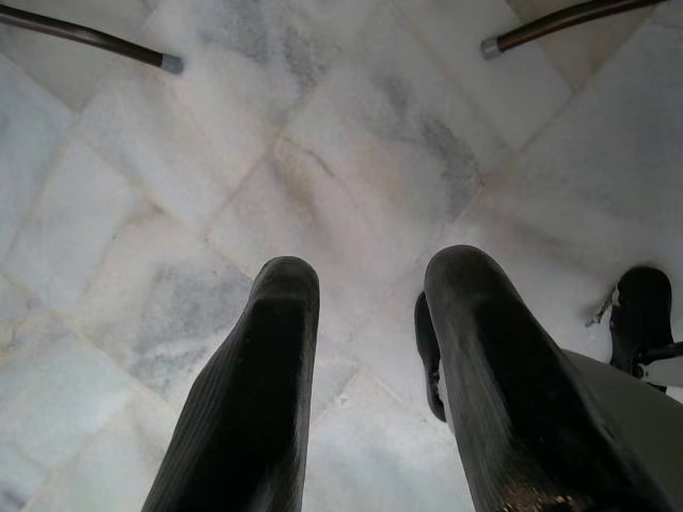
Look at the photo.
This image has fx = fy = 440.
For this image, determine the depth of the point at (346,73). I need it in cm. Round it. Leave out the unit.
65
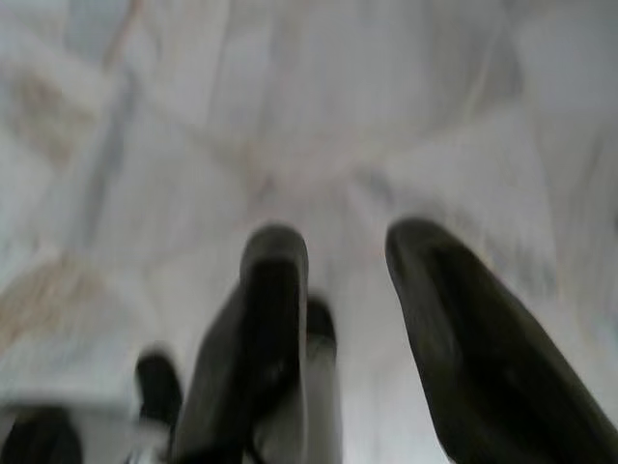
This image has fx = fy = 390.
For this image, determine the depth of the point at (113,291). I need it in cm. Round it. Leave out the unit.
69
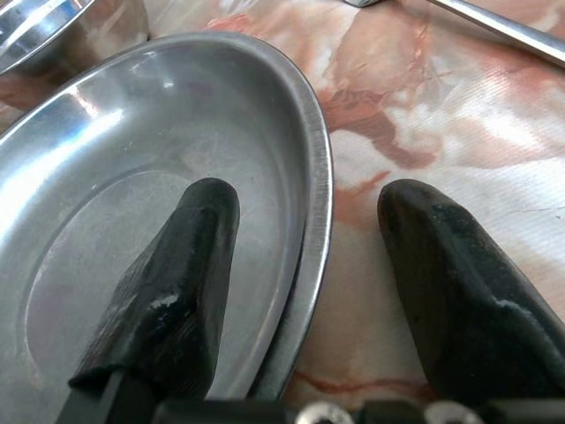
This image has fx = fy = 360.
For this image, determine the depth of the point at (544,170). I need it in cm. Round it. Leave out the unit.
10
